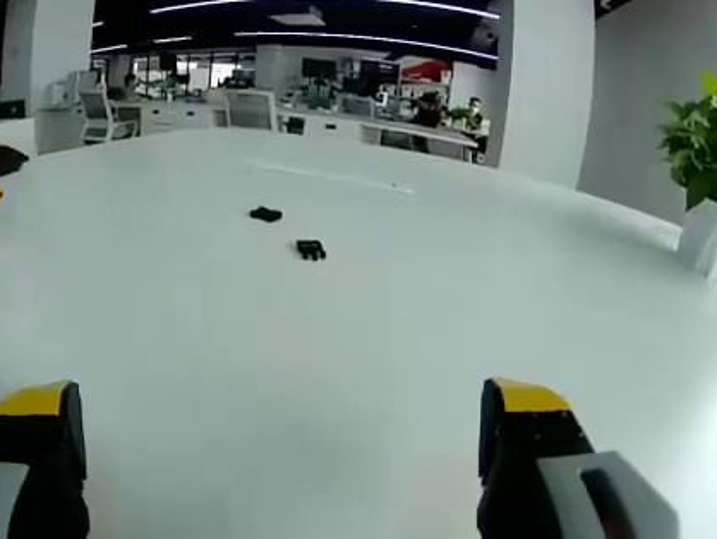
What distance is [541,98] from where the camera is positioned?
2.77 metres

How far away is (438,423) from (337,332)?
8.3 cm

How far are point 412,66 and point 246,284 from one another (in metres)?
5.65

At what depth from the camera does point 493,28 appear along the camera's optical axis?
440.4 centimetres

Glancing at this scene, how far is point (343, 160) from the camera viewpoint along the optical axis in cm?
79.6

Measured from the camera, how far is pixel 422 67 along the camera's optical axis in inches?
192.24

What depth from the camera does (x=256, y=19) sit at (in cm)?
435.1

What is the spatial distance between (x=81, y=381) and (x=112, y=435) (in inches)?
1.48

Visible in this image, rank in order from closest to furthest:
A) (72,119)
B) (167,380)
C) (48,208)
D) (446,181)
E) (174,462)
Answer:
(174,462) → (167,380) → (48,208) → (446,181) → (72,119)

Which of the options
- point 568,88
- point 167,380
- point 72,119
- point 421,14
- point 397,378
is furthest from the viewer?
point 421,14

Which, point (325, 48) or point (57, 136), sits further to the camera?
point (325, 48)

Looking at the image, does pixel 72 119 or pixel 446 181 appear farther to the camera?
pixel 72 119

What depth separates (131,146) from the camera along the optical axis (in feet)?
2.28

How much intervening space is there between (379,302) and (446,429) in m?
0.11

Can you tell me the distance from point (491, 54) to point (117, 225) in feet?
19.30

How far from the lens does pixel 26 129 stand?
1298 millimetres

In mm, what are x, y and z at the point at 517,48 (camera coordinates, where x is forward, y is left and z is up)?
(2611, -1555, 1883)

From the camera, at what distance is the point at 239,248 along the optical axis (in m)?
0.29

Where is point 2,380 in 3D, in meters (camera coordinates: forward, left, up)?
(0.104, 0.164, -0.062)

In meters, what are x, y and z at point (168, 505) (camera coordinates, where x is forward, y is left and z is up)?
(0.094, 0.060, -0.086)

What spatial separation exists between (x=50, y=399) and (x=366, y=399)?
0.13m

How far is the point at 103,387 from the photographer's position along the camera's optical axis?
0.13 m

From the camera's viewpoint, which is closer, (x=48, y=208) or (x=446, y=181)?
(x=48, y=208)
